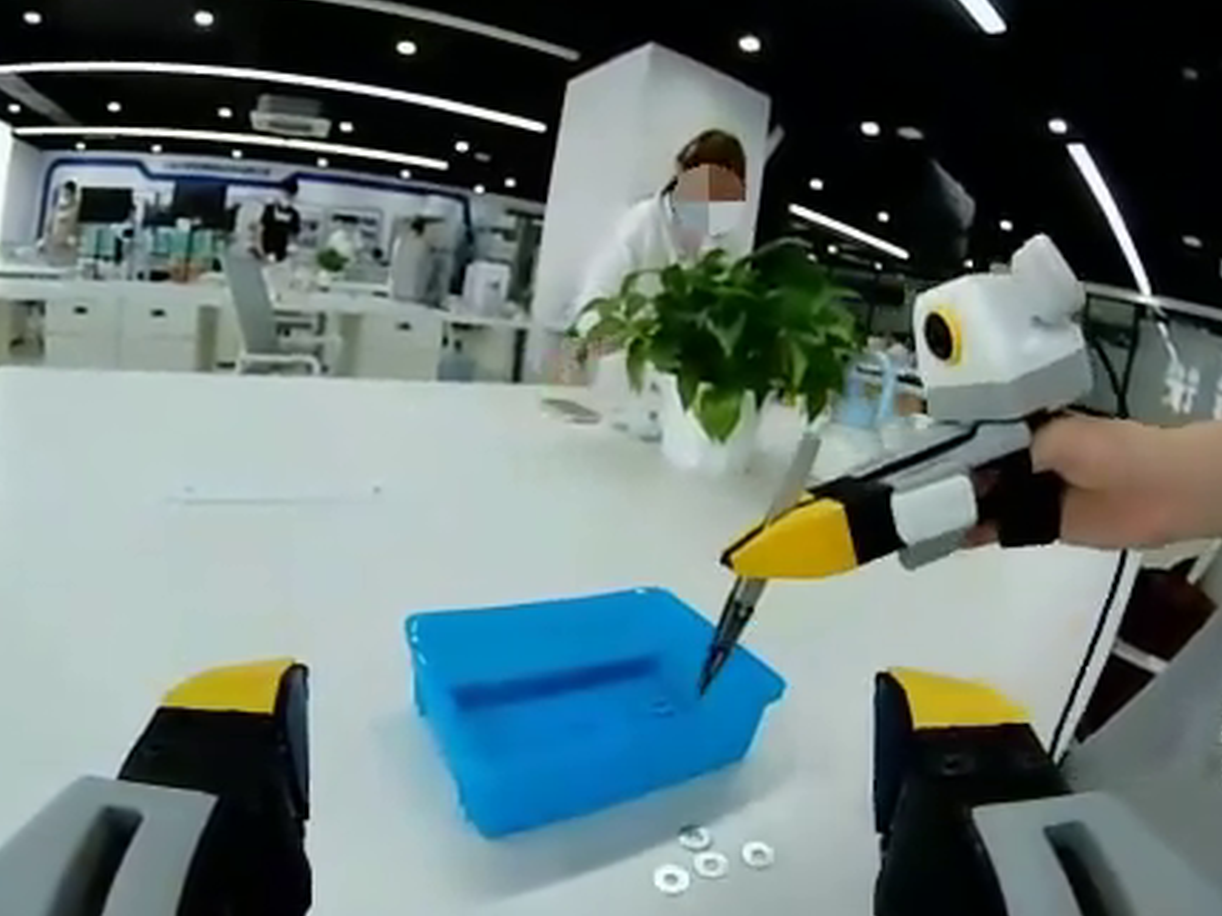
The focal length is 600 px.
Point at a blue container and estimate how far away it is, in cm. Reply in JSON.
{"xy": [559, 707], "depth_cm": 30.4}
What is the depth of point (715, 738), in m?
0.25
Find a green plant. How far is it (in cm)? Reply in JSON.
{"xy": [744, 327], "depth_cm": 71.2}
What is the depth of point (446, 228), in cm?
474.9
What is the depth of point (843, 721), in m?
0.31
